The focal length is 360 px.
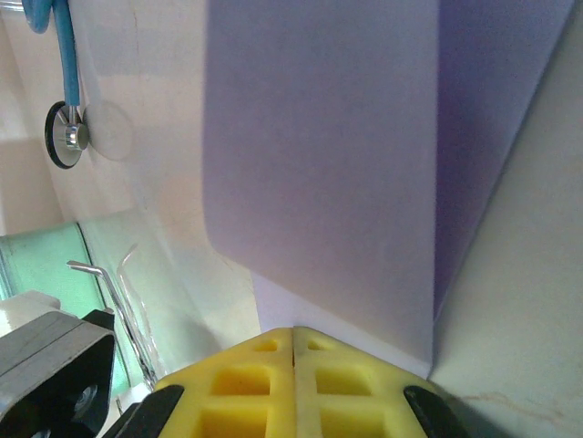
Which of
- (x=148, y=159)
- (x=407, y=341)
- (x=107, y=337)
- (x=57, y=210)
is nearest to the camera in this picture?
(x=407, y=341)

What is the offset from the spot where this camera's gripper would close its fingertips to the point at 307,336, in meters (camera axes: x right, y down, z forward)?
(0.003, -0.006, -0.009)

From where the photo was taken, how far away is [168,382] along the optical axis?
0.215 feet

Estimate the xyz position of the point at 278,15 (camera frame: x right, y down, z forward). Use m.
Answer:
(-0.002, -0.042, 0.073)

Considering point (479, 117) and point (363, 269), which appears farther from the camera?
point (363, 269)

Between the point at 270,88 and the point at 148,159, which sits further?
the point at 148,159

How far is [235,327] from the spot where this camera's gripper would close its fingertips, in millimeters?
42

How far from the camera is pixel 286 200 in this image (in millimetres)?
86

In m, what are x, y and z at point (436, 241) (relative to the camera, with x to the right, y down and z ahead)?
(0.023, 0.004, 0.057)

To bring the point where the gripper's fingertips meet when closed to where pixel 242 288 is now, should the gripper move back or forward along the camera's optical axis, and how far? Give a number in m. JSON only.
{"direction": "forward", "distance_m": 0.023}

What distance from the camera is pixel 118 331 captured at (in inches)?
15.55

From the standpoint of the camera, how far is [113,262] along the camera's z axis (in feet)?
1.008

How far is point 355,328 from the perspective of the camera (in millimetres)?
77

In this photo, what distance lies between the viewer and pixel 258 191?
94 mm

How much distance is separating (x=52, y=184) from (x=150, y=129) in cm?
59.1

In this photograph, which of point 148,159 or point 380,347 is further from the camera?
point 148,159

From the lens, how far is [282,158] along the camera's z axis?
0.082 metres

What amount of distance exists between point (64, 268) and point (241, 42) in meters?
0.422

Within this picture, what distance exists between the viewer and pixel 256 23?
79 millimetres

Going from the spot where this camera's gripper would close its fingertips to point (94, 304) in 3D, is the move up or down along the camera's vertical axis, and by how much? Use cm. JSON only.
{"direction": "down", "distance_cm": 6.7}

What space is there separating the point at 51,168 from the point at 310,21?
24.26 inches

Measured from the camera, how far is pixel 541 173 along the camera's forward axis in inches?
1.70

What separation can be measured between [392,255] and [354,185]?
1.4 centimetres

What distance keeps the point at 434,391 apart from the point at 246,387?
36mm

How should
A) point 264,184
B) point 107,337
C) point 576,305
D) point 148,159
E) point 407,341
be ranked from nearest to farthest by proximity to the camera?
point 576,305, point 407,341, point 264,184, point 107,337, point 148,159

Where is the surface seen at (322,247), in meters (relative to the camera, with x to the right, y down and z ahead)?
(0.007, 0.006, 0.079)

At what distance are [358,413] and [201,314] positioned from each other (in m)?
0.110
